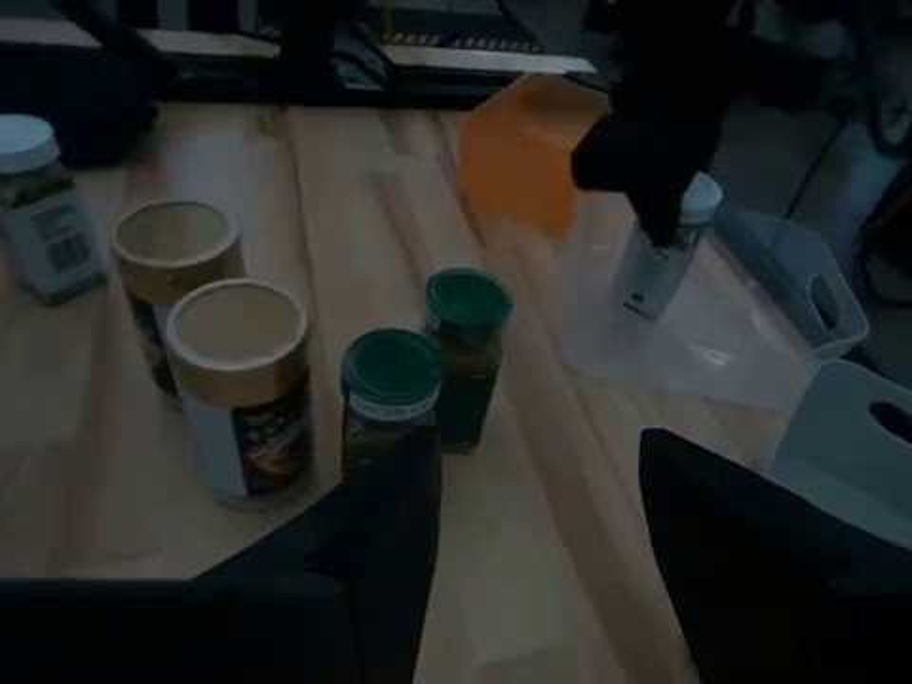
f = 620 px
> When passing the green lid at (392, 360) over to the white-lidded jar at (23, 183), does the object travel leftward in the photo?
Yes.
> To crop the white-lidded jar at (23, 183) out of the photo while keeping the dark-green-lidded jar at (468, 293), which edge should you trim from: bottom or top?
Top.
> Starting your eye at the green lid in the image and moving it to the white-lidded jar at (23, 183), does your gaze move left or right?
Left.
